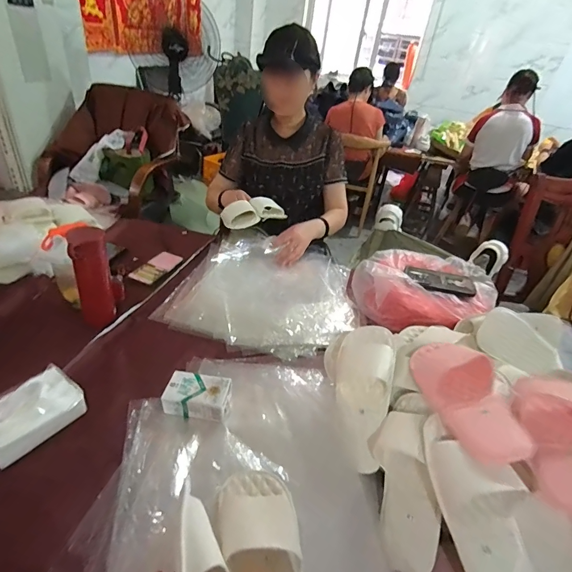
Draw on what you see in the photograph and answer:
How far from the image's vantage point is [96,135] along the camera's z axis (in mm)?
1719

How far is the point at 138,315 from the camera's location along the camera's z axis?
0.787m

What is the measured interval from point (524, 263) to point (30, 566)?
61.17 inches

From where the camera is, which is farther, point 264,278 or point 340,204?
point 340,204

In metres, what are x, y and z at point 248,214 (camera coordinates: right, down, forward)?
(-0.109, -0.207, 1.025)

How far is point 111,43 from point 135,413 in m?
2.602

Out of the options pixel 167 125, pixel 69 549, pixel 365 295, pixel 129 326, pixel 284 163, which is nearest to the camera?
pixel 69 549

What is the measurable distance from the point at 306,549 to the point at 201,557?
0.177 metres

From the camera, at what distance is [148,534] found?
0.455 metres

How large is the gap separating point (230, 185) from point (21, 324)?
0.737m

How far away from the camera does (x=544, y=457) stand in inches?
18.12

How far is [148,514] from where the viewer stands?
0.472 m

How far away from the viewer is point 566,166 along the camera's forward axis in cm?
197.7

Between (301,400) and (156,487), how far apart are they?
0.266m

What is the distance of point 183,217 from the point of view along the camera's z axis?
2.046 meters

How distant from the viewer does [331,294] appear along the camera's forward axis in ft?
2.904

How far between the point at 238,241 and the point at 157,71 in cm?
211.5

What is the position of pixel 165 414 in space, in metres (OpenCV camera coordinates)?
(-0.205, 0.218, 0.603)

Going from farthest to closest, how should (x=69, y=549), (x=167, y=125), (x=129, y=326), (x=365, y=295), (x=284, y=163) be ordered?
(x=167, y=125) → (x=284, y=163) → (x=365, y=295) → (x=129, y=326) → (x=69, y=549)

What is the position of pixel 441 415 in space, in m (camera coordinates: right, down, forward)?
(0.226, 0.188, 0.521)

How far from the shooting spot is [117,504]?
482 millimetres

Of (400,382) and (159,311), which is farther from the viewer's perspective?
(159,311)

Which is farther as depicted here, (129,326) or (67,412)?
(129,326)
